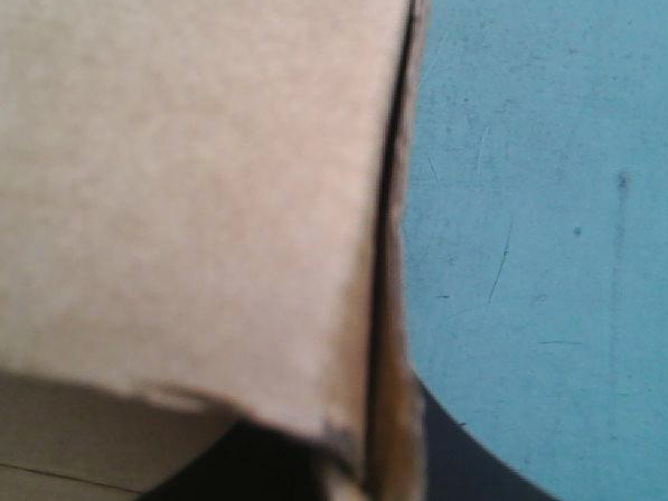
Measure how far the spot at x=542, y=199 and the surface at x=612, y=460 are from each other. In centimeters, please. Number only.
12.1
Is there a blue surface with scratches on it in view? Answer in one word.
Yes
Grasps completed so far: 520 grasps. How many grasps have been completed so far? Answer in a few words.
520 grasps
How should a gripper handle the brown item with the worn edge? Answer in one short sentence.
Grip it gently so that its worn edge doesn't get crushed or torn further.
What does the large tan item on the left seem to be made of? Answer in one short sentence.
It seems to be made of cardboard.
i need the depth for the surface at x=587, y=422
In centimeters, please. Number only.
25.1
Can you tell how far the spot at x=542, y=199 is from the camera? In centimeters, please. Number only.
27.5
